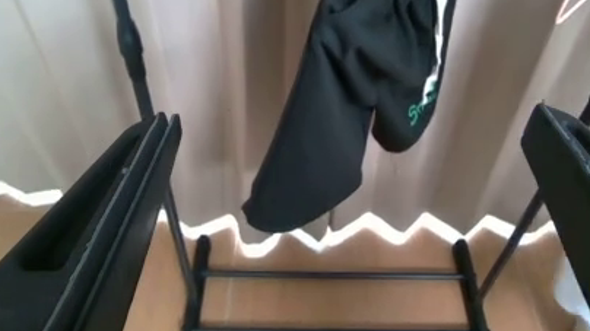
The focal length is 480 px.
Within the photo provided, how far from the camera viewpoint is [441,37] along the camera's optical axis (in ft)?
2.069

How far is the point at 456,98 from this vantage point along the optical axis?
110.6 centimetres

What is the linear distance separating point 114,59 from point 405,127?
0.623m

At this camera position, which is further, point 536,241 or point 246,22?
point 536,241

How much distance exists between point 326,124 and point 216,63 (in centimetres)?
49.7

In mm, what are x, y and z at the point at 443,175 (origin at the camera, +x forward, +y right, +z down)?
(1339, 419, 28)

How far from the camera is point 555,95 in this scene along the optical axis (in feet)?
3.599

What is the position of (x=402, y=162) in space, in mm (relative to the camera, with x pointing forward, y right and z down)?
(1243, 281, -9)

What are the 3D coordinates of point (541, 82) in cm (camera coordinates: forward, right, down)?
(100.7, 53.4, -18.1)

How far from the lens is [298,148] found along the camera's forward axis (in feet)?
1.956

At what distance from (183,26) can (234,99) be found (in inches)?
7.99

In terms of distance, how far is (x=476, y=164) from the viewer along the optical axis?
1.234 meters

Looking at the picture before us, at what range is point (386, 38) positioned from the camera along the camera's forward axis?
0.540m

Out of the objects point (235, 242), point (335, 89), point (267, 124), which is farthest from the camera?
point (235, 242)

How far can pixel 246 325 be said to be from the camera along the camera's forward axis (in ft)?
4.227

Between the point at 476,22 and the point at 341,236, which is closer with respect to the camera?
the point at 476,22

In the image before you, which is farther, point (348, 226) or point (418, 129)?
point (348, 226)

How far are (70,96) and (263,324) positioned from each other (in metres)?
0.742

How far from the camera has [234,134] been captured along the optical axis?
3.834 ft

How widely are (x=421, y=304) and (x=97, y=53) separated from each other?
1035 millimetres

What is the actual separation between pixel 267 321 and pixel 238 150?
0.469 metres

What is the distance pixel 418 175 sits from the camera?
1.271 meters

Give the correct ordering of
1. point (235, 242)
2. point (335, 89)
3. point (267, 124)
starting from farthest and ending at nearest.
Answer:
point (235, 242) > point (267, 124) > point (335, 89)
